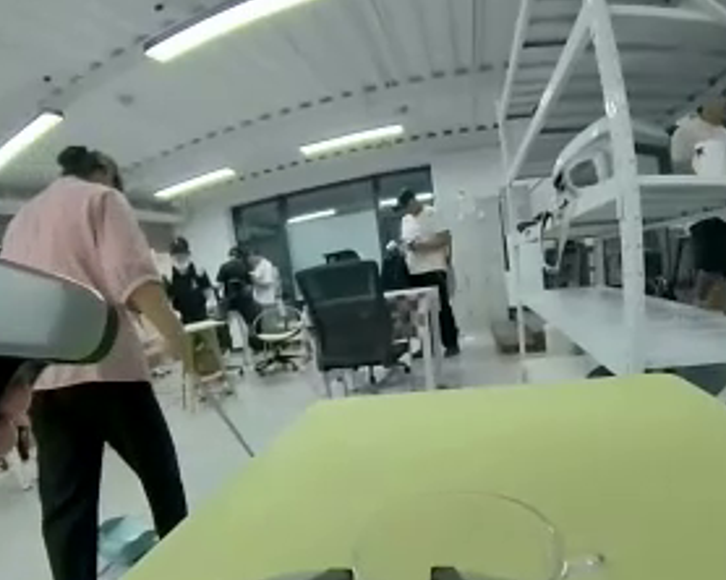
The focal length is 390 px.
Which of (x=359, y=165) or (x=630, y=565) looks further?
(x=359, y=165)

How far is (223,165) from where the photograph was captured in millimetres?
4994

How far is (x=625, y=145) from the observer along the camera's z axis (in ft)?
2.408

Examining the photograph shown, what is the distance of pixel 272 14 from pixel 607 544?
11.096 feet

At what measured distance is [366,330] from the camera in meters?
2.207

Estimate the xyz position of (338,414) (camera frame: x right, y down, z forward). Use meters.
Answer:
(-0.041, 0.195, 0.601)

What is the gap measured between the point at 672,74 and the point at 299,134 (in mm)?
4232

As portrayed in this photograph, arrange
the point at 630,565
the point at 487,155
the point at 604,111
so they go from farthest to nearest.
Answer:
the point at 487,155 > the point at 604,111 > the point at 630,565

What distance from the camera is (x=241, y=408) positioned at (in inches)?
132.17

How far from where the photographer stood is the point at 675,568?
0.585 feet

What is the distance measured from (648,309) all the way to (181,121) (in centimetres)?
451.2

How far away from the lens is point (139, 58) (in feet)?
8.722

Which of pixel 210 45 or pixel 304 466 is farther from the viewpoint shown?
pixel 210 45

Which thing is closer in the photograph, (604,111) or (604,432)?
(604,432)

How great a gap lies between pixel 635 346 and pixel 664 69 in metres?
0.920

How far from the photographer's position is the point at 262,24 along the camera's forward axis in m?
2.794

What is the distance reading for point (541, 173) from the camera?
2370 mm

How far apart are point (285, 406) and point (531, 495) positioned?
3163 mm

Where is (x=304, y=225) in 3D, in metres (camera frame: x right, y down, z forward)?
(-0.788, -0.870, 5.373)

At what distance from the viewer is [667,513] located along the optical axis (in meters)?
0.234

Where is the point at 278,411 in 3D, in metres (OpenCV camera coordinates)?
(-0.714, 0.984, 3.112)

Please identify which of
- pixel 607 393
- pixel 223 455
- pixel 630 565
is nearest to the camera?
pixel 630 565

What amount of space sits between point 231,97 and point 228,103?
0.400 ft
